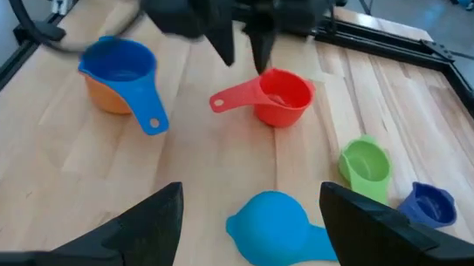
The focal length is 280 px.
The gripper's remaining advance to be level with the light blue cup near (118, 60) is 0.269 m.
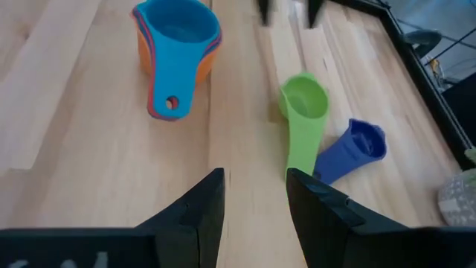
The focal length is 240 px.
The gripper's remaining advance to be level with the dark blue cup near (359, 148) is 0.181 m.
